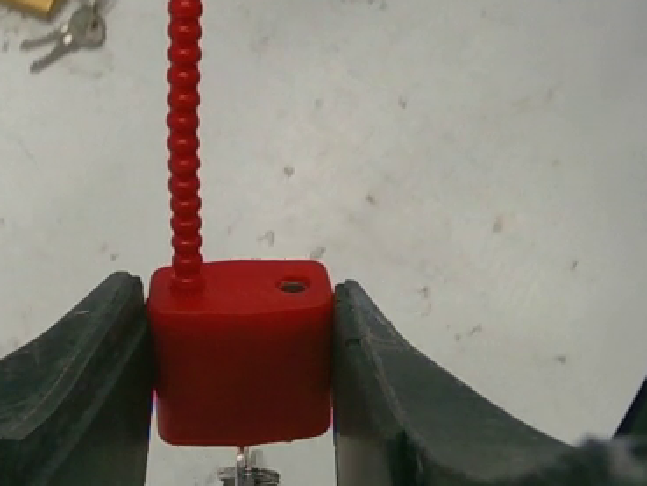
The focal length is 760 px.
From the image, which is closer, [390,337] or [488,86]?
[390,337]

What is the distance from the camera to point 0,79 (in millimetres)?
351

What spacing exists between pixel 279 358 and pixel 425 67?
31.3 centimetres

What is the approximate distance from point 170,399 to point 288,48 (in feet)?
0.97

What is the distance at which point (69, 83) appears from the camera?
0.36 metres

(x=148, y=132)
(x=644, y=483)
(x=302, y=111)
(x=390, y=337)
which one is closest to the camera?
(x=644, y=483)

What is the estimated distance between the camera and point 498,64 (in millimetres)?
431

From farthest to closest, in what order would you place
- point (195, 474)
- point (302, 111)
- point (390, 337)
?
1. point (302, 111)
2. point (195, 474)
3. point (390, 337)

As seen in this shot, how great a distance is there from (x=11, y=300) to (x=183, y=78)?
22.8 cm

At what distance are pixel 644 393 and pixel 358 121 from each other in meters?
0.19

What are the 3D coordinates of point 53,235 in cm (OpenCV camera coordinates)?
(-12.0, -0.3, 32.9)

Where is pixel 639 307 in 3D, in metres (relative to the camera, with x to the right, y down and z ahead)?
(0.156, 0.032, 0.390)

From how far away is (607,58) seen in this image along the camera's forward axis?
0.45 m

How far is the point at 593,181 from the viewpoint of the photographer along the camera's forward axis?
41.4 centimetres

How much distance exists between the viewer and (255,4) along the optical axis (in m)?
0.41

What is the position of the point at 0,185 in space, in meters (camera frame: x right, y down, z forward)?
(-0.146, -0.026, 0.332)

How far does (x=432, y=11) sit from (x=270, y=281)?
1.101 ft

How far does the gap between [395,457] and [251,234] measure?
0.29 meters

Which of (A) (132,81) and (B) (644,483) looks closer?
(B) (644,483)

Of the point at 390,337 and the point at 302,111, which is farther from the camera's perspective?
the point at 302,111

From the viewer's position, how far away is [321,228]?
0.36 m

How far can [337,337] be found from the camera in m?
0.12

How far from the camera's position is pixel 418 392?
0.297 ft
